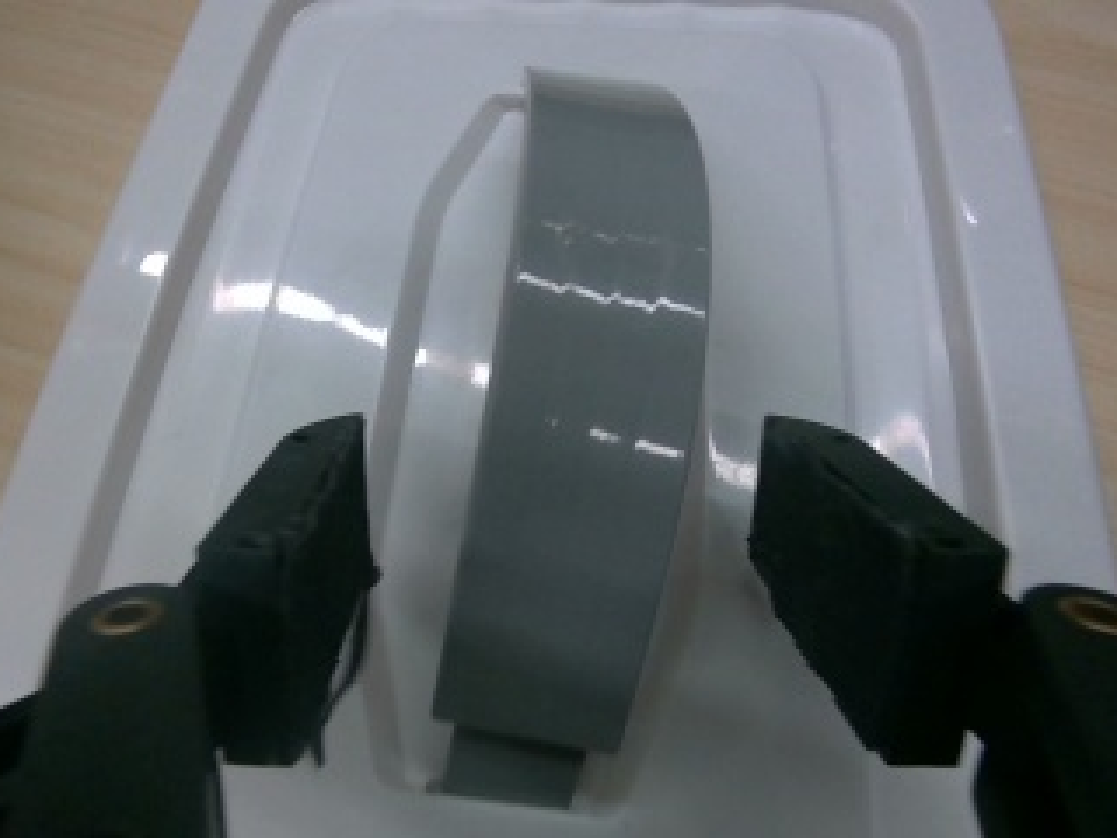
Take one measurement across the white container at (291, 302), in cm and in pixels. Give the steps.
Actual span ~ 18.7 cm
Edges: (36, 418), (1083, 418)
Span in the image = 1083 - 36 = 1047 px
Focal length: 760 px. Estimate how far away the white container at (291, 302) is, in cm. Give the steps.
Depth = focal length * actual span / span in the image = 760 * 18.7 / 1047 = 13.6 cm
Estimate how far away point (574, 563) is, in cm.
9.1
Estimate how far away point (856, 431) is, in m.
0.132
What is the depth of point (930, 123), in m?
0.157
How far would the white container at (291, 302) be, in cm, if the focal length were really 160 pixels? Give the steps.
Depth = focal length * actual span / span in the image = 160 * 18.7 / 1047 = 2.9 cm
